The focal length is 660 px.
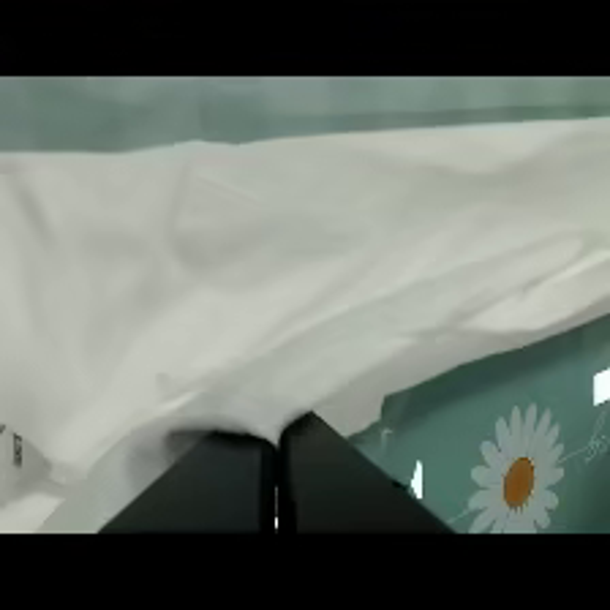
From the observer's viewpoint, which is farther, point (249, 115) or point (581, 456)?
point (581, 456)

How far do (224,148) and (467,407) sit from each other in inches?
9.65

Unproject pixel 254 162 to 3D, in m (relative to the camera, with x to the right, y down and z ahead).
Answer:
(-0.015, -0.076, 0.323)

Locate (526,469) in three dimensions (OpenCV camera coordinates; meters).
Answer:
(0.182, 0.116, 0.491)

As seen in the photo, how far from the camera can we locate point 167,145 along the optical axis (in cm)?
29.7

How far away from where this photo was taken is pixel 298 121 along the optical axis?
337mm

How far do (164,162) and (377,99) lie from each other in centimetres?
13.7

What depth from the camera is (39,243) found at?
272mm

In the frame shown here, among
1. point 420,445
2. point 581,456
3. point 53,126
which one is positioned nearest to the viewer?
point 53,126

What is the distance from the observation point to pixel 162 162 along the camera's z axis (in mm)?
297

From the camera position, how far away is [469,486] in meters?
0.453

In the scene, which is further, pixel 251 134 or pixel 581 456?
pixel 581 456

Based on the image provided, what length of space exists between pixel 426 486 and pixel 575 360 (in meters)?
0.178

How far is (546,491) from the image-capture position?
511mm

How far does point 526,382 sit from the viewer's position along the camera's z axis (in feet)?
1.573

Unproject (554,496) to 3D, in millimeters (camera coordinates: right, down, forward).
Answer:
(214, 144, 519)

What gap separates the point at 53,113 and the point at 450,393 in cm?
29.5

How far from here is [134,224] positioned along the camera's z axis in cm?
29.4

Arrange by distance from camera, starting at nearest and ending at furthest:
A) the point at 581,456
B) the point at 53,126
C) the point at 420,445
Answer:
the point at 53,126 → the point at 420,445 → the point at 581,456

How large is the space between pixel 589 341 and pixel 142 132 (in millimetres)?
397

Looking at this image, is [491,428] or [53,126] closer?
[53,126]

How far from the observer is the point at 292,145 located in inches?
13.21
